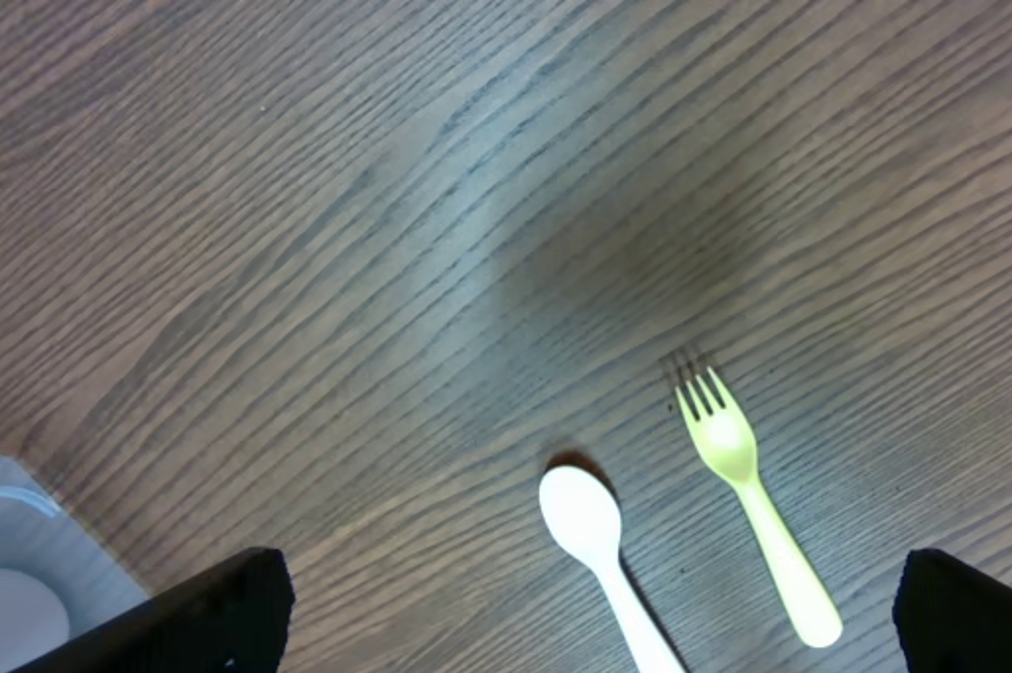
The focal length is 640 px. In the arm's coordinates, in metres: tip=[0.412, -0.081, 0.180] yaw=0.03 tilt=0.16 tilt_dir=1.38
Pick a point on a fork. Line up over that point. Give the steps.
Fork: pixel (721, 433)
Going straight down, the gripper lands at: (570, 316)
Offset right in the image ≈ 0.066 m
Offset up in the image ≈ -0.051 m
Image right, in the arm's axes = (cos(yaw), sin(yaw)) = (cos(0.03), sin(0.03)) = (1.000, 0.030)
Image up, in the arm's axes = (-sin(yaw), cos(yaw)) = (-0.030, 1.000)
Move = offset right × image right + offset up × image up = 0.066 × (1.000, 0.030) + (-0.051) × (-0.030, 1.000) = (0.068, -0.049) m
Goal = tip + move = (0.412, -0.081) + (0.068, -0.049) = (0.480, -0.130) m
Distance to move = √(0.068² + (-0.049)²) = 0.084 m
Lined up before the move (within 0.02 m)? 0.084 ≥ 0.02, so no
